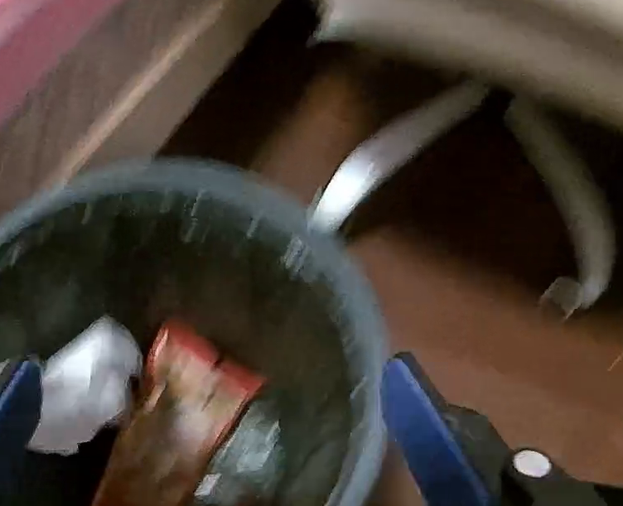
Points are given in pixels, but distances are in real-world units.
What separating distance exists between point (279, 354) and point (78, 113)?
0.834 feet

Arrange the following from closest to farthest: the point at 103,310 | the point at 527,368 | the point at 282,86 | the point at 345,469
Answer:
the point at 345,469
the point at 103,310
the point at 527,368
the point at 282,86

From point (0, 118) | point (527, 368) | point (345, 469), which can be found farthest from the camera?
point (527, 368)

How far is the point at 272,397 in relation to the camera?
419mm

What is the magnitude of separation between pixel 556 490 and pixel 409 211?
611 millimetres

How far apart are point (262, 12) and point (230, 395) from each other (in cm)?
45.7

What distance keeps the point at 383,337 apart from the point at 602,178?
2.055 ft

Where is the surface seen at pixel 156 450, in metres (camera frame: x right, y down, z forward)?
(-0.123, 0.166, 0.389)

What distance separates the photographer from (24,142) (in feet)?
1.06

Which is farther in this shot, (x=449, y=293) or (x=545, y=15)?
(x=449, y=293)

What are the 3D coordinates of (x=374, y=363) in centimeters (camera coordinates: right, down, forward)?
(3.4, 5.7, 26.1)

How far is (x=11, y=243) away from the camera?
11.12 inches

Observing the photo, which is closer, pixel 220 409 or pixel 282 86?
pixel 220 409

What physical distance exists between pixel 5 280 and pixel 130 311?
12.6 cm

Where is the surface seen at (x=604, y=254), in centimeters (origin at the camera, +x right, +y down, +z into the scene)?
(36.0, 0.5, 55.1)

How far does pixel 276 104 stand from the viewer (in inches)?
29.97

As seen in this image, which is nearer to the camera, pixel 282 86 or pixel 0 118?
pixel 0 118

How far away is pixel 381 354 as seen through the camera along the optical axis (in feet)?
0.86

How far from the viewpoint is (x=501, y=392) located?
1.822 feet

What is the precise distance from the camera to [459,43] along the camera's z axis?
31.6 centimetres

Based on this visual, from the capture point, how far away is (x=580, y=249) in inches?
22.70

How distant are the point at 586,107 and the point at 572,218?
0.902 ft

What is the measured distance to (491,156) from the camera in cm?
72.8
